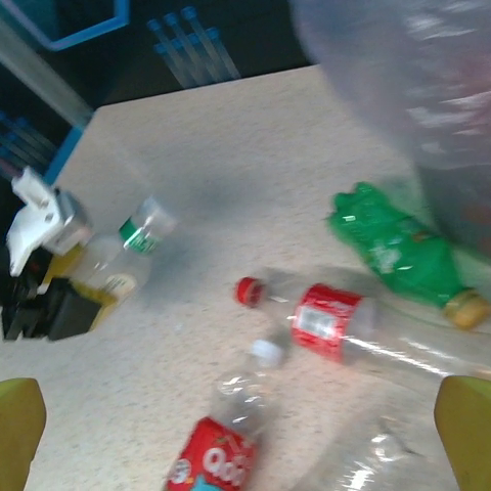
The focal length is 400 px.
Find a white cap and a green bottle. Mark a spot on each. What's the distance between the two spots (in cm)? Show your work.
White cap: at (268, 353), depth ≈ 36.5 cm
Green bottle: at (411, 260), depth ≈ 31.9 cm
Offset across the image ≈ 14.0 cm
Depth offset = 36.5 - 31.9 = 4.6 cm
Distance = √(offset across the image² + depth offset²) = √(14.0² + 4.6²) = 14.7 cm
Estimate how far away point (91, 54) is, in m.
0.739
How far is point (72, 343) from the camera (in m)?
0.552
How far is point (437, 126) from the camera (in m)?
0.169
